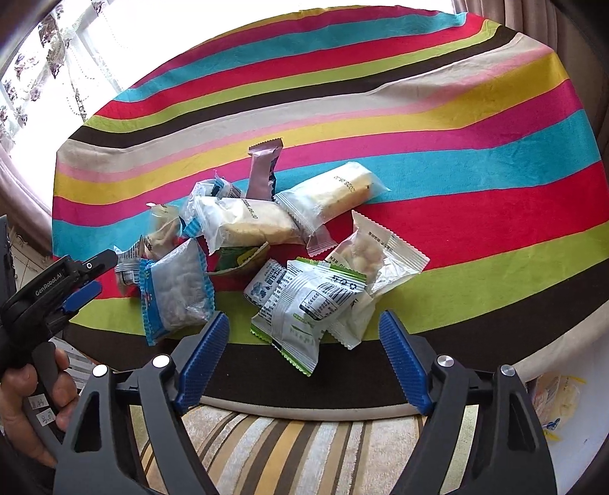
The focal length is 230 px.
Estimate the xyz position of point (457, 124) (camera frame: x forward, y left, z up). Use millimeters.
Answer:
(221, -196, 166)

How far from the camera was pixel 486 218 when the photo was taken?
0.160 metres

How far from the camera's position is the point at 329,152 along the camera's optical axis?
0.789 feet

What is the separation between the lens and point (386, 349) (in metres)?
0.100

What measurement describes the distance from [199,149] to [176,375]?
0.339 metres

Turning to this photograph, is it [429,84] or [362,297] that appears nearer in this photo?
[362,297]

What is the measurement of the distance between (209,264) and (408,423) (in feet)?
0.598

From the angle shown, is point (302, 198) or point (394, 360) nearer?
point (394, 360)

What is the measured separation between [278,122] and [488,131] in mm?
288

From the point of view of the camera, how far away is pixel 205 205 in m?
0.152

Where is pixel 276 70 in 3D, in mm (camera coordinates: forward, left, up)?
(344, 54, 347)

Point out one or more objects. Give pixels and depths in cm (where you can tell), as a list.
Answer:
- striped cushion [305, 449]: 10.3 cm
- white box [563, 388]
- striped tablecloth [457, 126]: 22.1 cm
- green-and-white packet [305, 305]: 13.0 cm
- mauve bar wrapper [263, 168]: 20.1 cm

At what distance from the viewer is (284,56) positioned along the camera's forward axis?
0.344 metres

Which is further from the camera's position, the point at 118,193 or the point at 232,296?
the point at 118,193

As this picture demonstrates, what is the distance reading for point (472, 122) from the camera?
207 millimetres

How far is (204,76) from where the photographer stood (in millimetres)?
357

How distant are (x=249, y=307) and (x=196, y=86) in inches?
18.41

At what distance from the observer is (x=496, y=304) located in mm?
127
